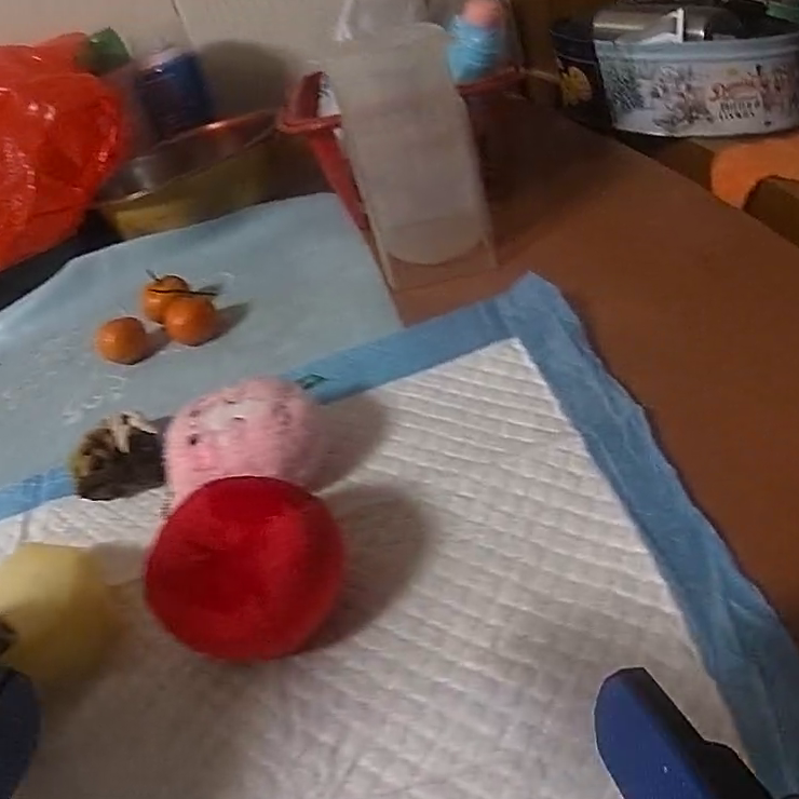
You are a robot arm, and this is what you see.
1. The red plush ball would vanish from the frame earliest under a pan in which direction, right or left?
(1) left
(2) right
(2)
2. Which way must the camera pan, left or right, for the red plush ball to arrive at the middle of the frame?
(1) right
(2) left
(2)
